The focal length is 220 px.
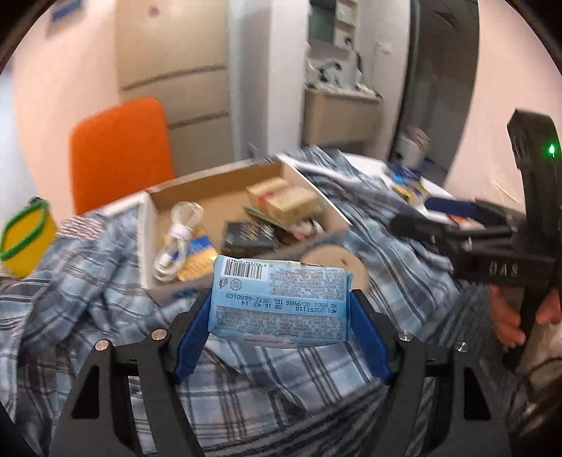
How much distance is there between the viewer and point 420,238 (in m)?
0.124

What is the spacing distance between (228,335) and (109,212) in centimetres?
37.3

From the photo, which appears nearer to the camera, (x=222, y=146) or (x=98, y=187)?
(x=98, y=187)

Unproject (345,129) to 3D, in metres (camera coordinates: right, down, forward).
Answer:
(0.495, -0.798, 1.450)

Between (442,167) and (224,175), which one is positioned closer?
(224,175)

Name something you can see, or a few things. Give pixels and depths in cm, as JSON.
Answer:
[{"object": "light blue tissue pack", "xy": [279, 302], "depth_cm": 10.4}, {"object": "plaid shirt", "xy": [299, 373], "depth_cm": 16.3}]

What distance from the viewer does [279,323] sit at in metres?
0.101

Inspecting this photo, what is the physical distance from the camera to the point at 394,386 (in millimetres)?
48

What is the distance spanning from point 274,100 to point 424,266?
1.163 meters

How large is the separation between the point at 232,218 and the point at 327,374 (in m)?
0.237

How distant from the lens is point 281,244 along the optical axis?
0.871 feet

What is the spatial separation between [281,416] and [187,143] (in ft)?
3.478

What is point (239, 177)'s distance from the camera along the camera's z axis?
1.129ft

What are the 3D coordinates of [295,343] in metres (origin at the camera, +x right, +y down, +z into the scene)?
(0.008, 0.055, 0.100)

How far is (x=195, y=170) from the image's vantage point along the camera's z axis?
1.011 metres

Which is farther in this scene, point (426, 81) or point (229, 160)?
point (426, 81)

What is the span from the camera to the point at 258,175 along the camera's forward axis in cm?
35.6

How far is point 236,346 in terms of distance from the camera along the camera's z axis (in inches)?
7.00
